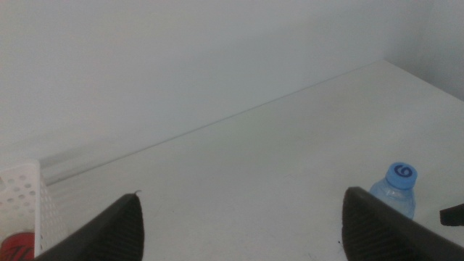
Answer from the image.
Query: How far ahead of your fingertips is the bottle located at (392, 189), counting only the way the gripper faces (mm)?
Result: 279 mm.
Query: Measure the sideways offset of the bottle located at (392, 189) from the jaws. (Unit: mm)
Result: 212 mm to the right.
